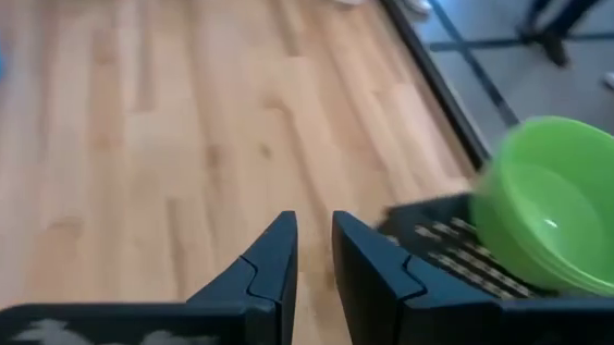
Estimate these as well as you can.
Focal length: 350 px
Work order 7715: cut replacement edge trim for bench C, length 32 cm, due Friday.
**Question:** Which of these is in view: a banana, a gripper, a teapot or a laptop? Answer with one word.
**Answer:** Gripper

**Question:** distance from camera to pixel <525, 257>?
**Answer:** about 23 cm

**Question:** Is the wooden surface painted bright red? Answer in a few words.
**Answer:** No, it isn't.

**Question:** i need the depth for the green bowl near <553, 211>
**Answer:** about 28 cm

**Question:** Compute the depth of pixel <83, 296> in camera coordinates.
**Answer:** about 33 cm

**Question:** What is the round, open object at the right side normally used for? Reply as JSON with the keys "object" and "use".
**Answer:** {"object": "bowl", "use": "holding food or other items"}

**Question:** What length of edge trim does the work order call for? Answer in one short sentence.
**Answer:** The work order calls for 32 cm of edge trim.

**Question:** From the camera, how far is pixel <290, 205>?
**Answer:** about 42 cm

